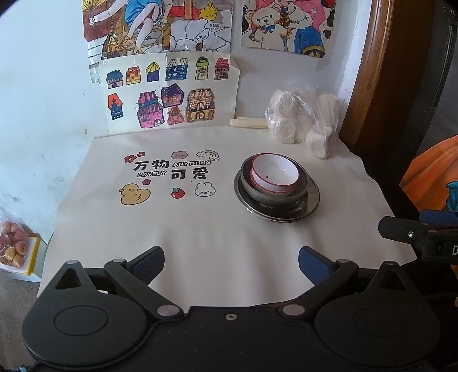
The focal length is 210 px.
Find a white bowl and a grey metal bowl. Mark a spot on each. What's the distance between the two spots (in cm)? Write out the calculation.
White bowl: at (277, 174), depth ≈ 38.0 cm
Grey metal bowl: at (299, 191), depth ≈ 35.9 cm
Gap across the image ≈ 4.7 cm
Depth gap = 38.0 − 35.9 = 2.1 cm
Total distance = √(gap across the image² + depth gap²) = √(4.7² + 2.1²) = 5.1 cm
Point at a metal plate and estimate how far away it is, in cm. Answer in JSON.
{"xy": [306, 207], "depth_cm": 37.6}
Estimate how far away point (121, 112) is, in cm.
51.8
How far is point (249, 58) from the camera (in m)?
0.48
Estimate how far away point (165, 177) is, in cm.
44.8
